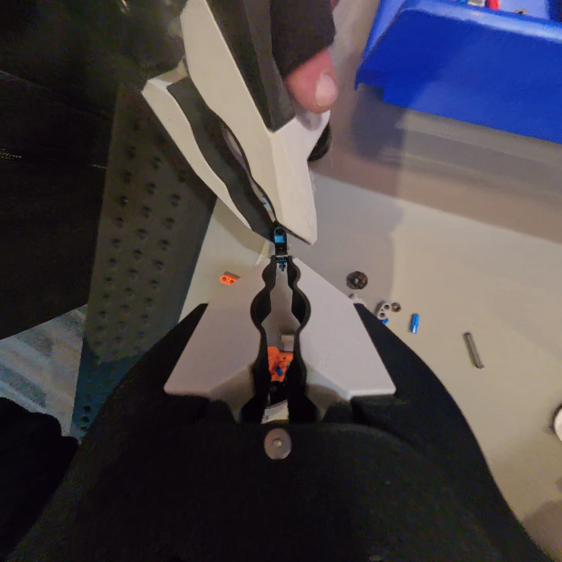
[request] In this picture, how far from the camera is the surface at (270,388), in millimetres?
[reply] It's roughly 217 millimetres from the lens.
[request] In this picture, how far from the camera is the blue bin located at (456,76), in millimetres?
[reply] It's roughly 107 millimetres from the lens.
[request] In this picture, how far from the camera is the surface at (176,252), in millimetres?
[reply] It's roughly 218 millimetres from the lens.
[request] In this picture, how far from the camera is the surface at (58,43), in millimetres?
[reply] It's roughly 163 millimetres from the lens.
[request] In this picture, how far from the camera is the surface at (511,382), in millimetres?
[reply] It's roughly 196 millimetres from the lens.
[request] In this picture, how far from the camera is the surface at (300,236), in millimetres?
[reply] It's roughly 129 millimetres from the lens.
